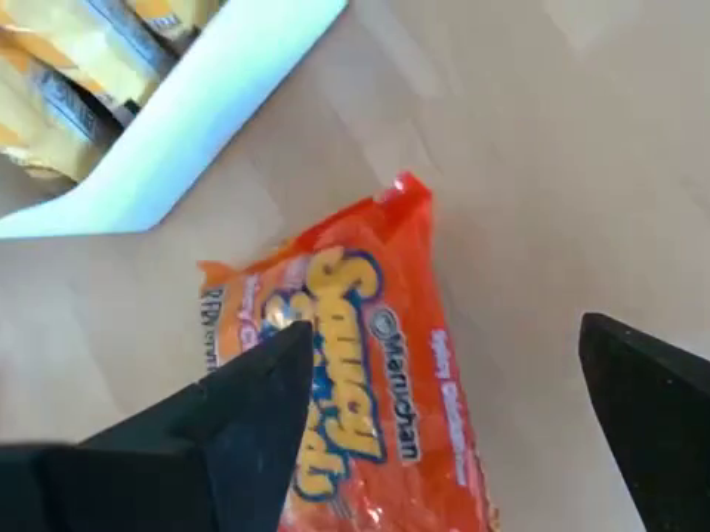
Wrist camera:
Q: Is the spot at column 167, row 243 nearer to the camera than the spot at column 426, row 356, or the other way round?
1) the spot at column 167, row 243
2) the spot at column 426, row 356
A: 2
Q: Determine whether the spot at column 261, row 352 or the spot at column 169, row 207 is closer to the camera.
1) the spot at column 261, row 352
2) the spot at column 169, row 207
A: 1
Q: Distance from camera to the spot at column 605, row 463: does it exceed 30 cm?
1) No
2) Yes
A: 1
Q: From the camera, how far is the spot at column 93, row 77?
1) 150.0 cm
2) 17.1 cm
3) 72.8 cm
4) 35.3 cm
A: 2
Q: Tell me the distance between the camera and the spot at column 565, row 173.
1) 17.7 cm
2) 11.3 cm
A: 1
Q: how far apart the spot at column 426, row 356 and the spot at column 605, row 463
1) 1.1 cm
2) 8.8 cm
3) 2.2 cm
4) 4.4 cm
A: 2
